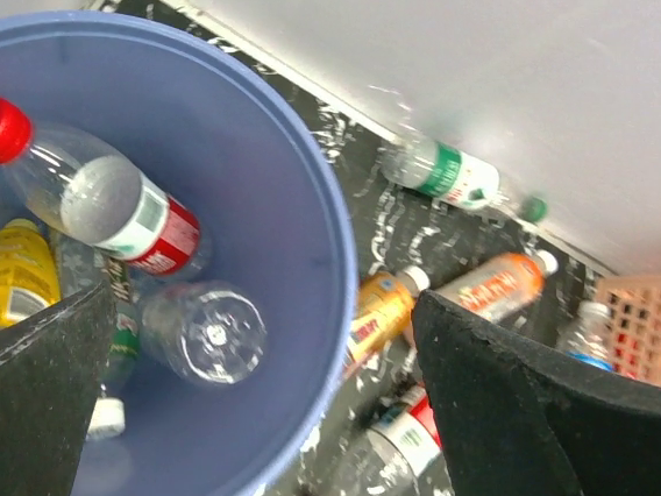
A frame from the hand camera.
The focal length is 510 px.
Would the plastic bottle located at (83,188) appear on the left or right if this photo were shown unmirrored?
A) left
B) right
A
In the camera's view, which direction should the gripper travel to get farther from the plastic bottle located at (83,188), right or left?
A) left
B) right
B
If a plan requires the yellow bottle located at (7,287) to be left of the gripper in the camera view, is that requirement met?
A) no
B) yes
B
